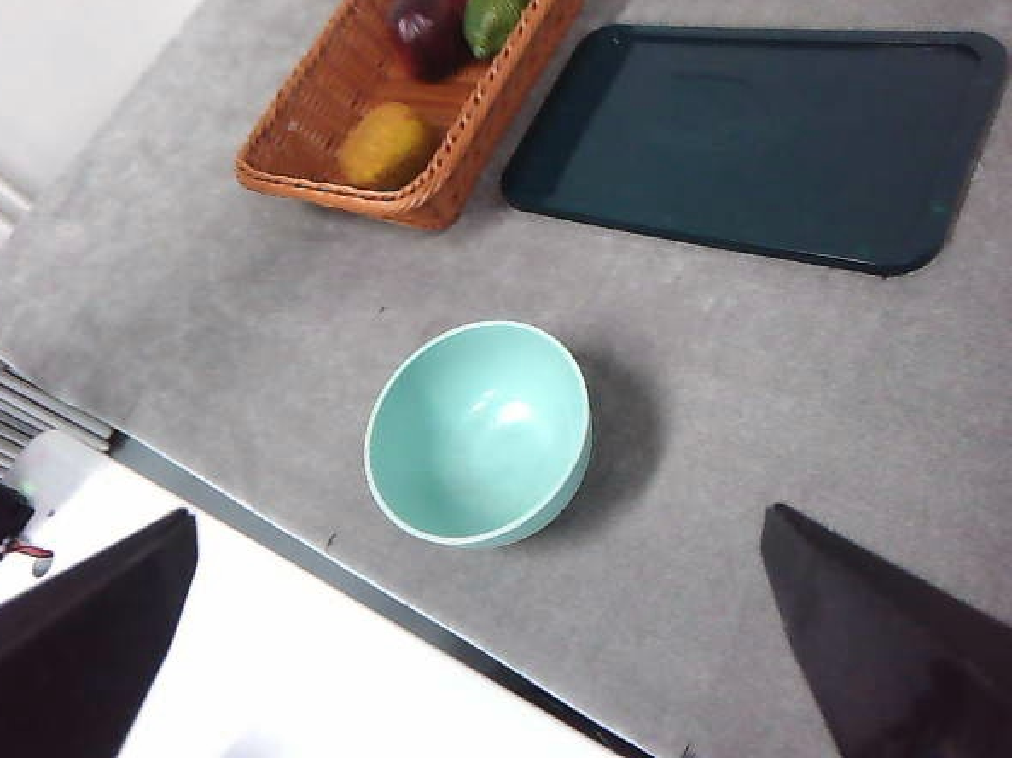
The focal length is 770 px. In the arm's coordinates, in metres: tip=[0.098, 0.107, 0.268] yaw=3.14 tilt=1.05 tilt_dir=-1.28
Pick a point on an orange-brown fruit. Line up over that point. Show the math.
Orange-brown fruit: at (384, 145)
Where the gripper would land: (761, 749)
Error right in the picture: about -0.163 m
Error up in the picture: about 0.364 m
Picture right, in the arm's axes = (cos(yaw), sin(yaw)) = (cos(3.14), sin(3.14)) = (-1.000, 0.002)
Picture up, in the arm's axes = (-sin(yaw), cos(yaw)) = (-0.002, -1.000)
Move = error right * picture right + error up * picture up = -0.163 * (-1.000, 0.002) + 0.364 * (-0.002, -1.000) = (0.162, -0.364) m
Target = tip + move = (0.098, 0.107) + (0.162, -0.364) = (0.260, -0.257) m
Length of the move = sqrt(0.162^2 + (-0.364)^2) = 0.398 m
Lined up already (within 0.02 m)? 0.398 >= 0.02, so no
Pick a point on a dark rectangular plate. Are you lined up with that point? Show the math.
Dark rectangular plate: at (755, 145)
Where the gripper would land: (761, 749)
Error right in the picture: about 0.061 m
Error up in the picture: about 0.316 m
Picture right, in the arm's axes = (cos(yaw), sin(yaw)) = (cos(3.14), sin(3.14)) = (-1.000, 0.002)
Picture up, in the arm's axes = (-sin(yaw), cos(yaw)) = (-0.002, -1.000)
Move = error right * picture right + error up * picture up = 0.061 * (-1.000, 0.002) + 0.316 * (-0.002, -1.000) = (-0.062, -0.316) m
Target = tip + move = (0.098, 0.107) + (-0.062, -0.316) = (0.036, -0.209) m
Length of the move = sqrt((-0.062)^2 + (-0.316)^2) = 0.322 m
Lined up (within 0.02 m)? 0.322 >= 0.02, so no
